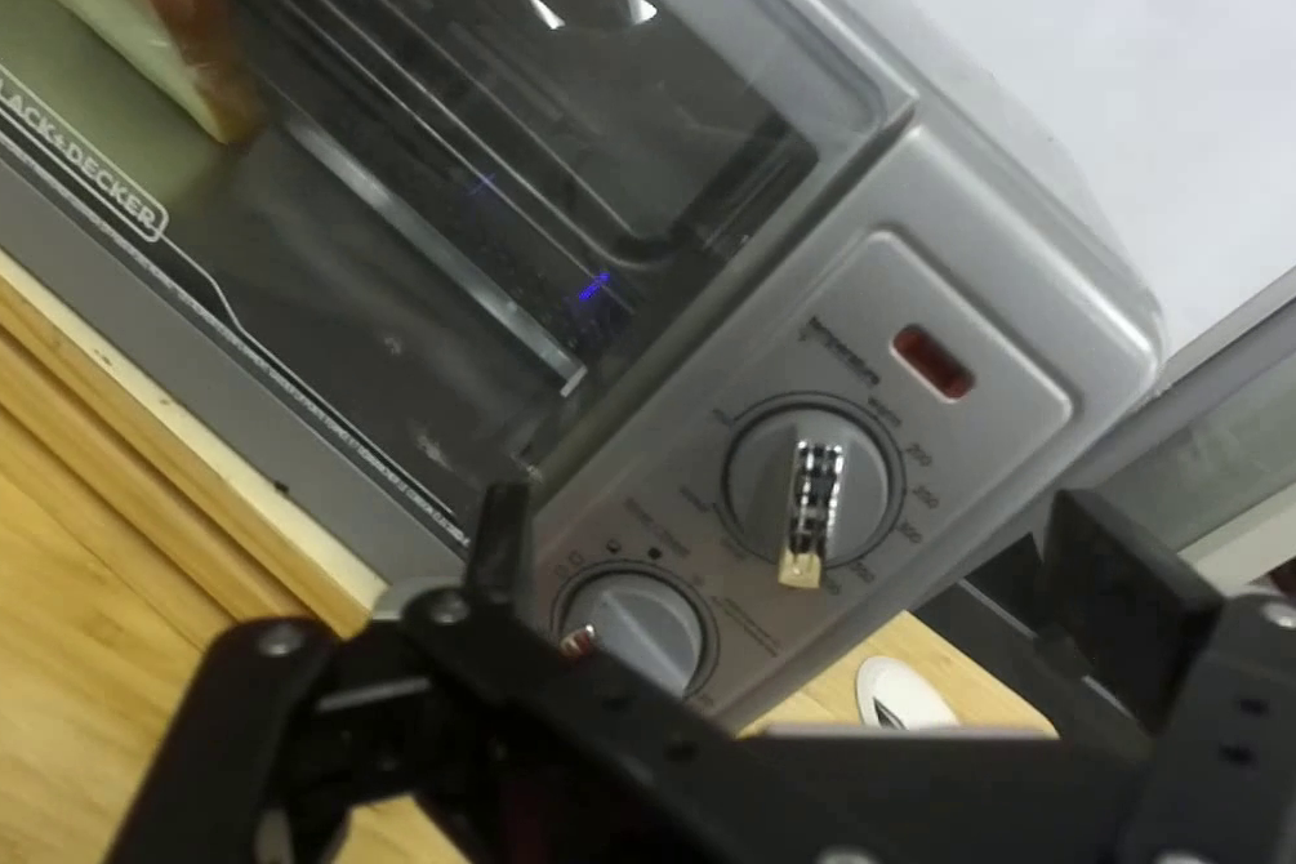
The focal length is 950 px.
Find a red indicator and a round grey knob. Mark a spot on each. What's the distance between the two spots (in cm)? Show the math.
Red indicator: at (926, 356), depth ≈ 20.7 cm
Round grey knob: at (635, 617), depth ≈ 23.0 cm
Offset in the image plane ≈ 8.9 cm
Depth offset = 23.0 − 20.7 = 2.3 cm
Straight-line distance = √(offset in the image plane² + depth offset²) = √(8.9² + 2.3²) = 9.2 cm
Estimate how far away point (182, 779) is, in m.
0.086
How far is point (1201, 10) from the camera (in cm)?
58.2
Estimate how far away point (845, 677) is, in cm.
51.4
